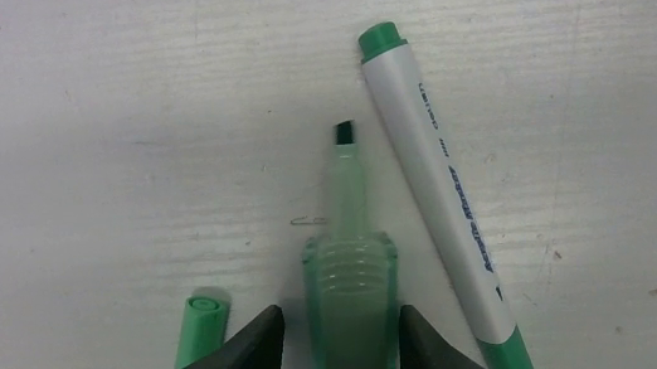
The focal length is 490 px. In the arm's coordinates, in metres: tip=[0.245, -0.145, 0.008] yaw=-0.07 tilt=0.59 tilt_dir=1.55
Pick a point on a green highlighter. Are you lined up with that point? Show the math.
Green highlighter: at (350, 261)
Spot straight below the gripper: (335, 340)
Gap right in the image ~ 0.005 m
Gap up in the image ~ 0.027 m
Image right, in the arm's axes = (cos(yaw), sin(yaw)) = (cos(-0.07), sin(-0.07)) = (0.998, -0.070)
Image up, in the arm's axes = (-sin(yaw), cos(yaw)) = (0.070, 0.998)
Move = gap right * image right + gap up * image up = 0.005 * (0.998, -0.070) + 0.027 * (0.070, 0.998) = (0.007, 0.027) m
New position = tip + move = (0.245, -0.145) + (0.007, 0.027) = (0.252, -0.118) m
Length of the move = sqrt(0.007**2 + 0.027**2) = 0.028 m
Lined up (within 0.02 m)? 0.028 >= 0.02, so no
